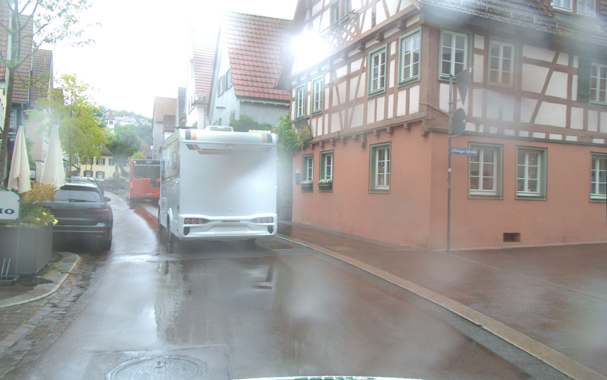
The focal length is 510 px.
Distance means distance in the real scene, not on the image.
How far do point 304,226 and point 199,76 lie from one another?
28321 millimetres

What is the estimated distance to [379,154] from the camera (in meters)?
14.6

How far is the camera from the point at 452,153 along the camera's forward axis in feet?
38.5

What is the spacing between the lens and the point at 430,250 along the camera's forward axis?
39.1ft

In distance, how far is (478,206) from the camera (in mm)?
12481

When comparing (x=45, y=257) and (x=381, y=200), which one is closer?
(x=45, y=257)

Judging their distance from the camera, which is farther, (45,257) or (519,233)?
(519,233)

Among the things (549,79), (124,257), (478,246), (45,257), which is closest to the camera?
(45,257)

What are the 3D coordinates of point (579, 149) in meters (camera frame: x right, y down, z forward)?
(7.42, -0.96, 13.95)

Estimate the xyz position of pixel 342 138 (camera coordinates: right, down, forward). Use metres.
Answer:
(1.09, -1.44, 16.07)

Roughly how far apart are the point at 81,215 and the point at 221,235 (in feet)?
9.62

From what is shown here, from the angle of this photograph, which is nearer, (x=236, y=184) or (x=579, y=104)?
(x=236, y=184)

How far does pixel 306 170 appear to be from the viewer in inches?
760

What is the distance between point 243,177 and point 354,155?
17.2 ft

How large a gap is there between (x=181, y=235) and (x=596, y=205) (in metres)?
11.2

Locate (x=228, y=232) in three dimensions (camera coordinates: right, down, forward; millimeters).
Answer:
(-1735, 929, 11025)

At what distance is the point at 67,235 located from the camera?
10.5 metres

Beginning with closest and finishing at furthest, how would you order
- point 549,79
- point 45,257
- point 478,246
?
1. point 45,257
2. point 478,246
3. point 549,79

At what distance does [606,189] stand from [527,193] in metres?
3.30

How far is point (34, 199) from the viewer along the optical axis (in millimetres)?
8666

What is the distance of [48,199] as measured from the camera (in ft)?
28.8

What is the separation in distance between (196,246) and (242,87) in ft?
58.5

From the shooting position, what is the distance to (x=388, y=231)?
13738 mm
